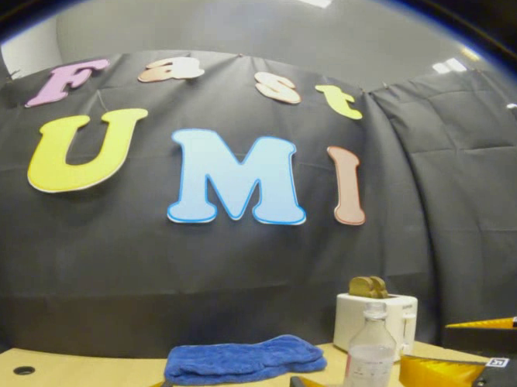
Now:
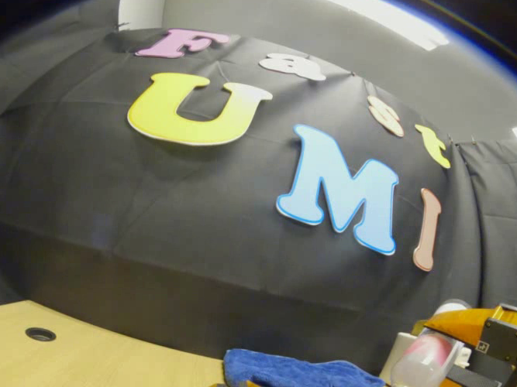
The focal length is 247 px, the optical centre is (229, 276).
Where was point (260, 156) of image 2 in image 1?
[148, 174]
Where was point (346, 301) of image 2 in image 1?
[267, 280]
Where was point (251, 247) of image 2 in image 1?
[158, 258]
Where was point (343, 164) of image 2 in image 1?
[229, 153]
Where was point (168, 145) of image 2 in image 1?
[66, 195]
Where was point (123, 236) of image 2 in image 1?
[58, 279]
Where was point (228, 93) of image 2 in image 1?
[106, 124]
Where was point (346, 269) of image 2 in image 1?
[258, 250]
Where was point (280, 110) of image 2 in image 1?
[160, 121]
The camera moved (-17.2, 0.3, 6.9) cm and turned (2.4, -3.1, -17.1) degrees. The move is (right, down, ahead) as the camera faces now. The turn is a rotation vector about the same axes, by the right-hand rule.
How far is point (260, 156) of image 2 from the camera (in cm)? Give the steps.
In image 1: (148, 174)
Lens distortion: too large to triangulate
Depth by eye: about 53.2 cm
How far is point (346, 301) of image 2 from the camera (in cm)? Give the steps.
In image 1: (267, 280)
Lens distortion: too large to triangulate
Depth by eye: about 57.9 cm
